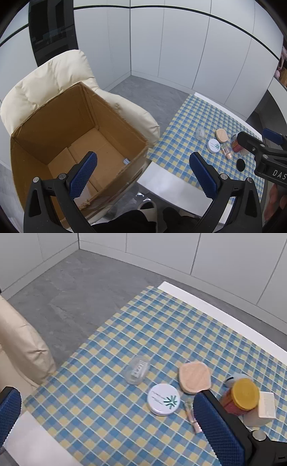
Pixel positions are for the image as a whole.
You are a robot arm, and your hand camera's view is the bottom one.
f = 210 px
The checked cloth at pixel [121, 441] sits 30.5 cm from the camera.
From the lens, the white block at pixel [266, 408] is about 30.8 cm away.
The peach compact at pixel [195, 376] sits 36.9 cm from the camera.
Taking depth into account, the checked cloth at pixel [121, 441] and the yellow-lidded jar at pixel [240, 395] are 20.4 cm apart.
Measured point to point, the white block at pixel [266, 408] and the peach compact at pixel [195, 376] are 15.0 cm apart.
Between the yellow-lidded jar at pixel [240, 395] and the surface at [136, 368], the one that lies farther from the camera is the surface at [136, 368].
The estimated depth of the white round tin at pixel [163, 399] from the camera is 33.8 cm.
